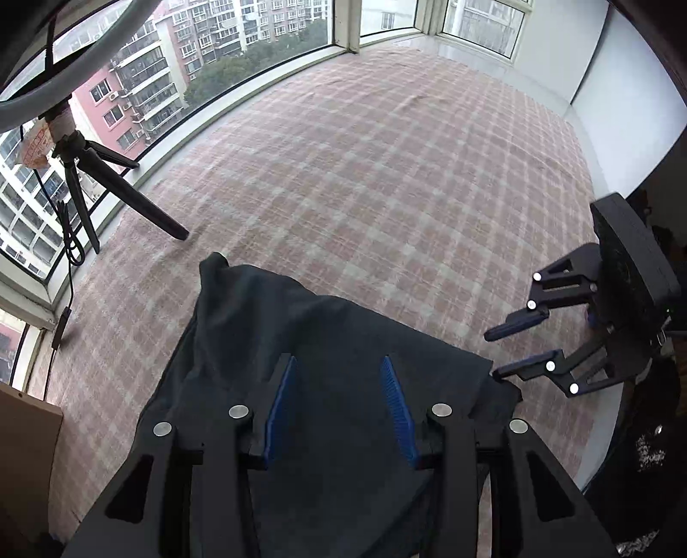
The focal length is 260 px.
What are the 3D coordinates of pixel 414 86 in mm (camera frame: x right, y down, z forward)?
(166, -454, 444)

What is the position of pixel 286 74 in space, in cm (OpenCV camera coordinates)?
(-12.3, -49.3, 44.6)

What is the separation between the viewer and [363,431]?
0.664 feet

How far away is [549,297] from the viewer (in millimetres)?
175

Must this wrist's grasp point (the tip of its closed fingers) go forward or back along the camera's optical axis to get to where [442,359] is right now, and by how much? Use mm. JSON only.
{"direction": "forward", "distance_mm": 81}

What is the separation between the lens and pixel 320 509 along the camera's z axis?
0.565ft

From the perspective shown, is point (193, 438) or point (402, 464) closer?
point (193, 438)

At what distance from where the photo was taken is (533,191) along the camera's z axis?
1.073 feet

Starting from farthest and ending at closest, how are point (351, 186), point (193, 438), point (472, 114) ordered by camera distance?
point (472, 114), point (351, 186), point (193, 438)

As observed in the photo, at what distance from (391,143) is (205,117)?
13.75 inches

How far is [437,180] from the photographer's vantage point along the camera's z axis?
12.59 inches

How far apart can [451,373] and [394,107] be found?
0.454 meters

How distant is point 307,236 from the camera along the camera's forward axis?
0.283m

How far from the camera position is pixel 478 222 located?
0.295 m

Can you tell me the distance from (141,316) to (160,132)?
0.353 meters

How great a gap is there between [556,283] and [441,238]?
0.463 ft

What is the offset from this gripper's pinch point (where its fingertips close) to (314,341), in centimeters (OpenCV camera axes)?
(-2.2, 1.1, 9.8)

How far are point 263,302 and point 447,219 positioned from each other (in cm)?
23.1

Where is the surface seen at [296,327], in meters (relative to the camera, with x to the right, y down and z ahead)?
(-0.039, 0.033, 0.228)

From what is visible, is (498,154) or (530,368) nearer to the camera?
(530,368)

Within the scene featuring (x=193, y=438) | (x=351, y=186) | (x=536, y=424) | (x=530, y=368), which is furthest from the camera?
(x=351, y=186)

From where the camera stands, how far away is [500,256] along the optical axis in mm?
276

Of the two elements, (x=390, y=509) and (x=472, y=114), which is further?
(x=472, y=114)

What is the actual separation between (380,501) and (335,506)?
3.9 cm

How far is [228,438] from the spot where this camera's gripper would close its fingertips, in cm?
7.6

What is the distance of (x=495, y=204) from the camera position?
30.8 centimetres

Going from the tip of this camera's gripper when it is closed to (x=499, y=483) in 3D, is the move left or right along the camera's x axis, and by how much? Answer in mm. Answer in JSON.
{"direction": "right", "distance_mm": 48}
